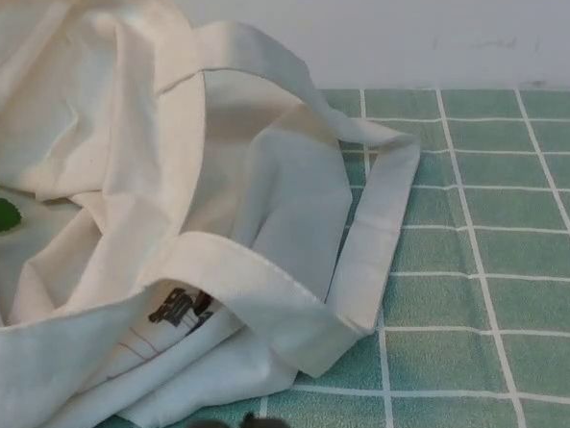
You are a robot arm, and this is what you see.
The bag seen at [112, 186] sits 37 cm from the camera.
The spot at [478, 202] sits 47 cm from the camera.
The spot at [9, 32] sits 41 cm from the camera.
